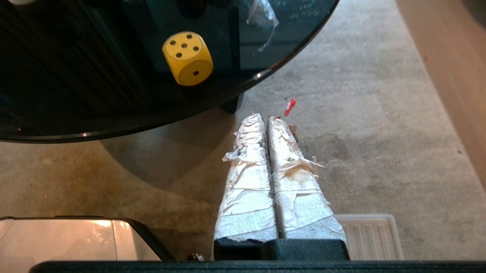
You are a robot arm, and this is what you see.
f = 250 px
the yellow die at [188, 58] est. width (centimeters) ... 5
